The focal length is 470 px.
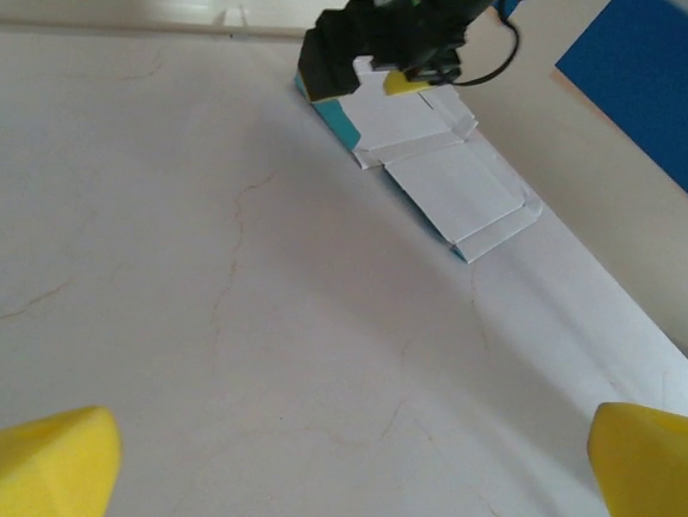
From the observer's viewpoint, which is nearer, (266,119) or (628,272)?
(266,119)

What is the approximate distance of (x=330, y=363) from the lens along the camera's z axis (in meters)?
0.379

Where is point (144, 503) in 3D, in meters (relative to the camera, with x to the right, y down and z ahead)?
(-0.115, 0.141, 0.270)

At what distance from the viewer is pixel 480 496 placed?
0.366m

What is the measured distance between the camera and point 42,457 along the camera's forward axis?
7.3 cm

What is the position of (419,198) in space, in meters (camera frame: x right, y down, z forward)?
(0.091, -0.073, 0.568)

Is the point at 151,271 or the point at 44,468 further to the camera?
the point at 151,271

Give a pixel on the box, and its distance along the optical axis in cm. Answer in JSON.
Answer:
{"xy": [452, 188], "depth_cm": 61.4}

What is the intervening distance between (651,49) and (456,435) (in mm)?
581

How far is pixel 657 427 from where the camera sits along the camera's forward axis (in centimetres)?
7.8

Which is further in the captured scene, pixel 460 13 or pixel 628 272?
pixel 628 272

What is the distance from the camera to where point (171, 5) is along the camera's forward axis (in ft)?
1.837

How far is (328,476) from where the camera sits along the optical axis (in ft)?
1.063

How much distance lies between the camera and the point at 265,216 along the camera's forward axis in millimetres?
442

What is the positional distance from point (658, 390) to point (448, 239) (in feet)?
1.008

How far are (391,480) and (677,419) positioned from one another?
0.292 metres

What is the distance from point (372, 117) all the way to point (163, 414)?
18.30 inches

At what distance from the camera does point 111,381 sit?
300 millimetres
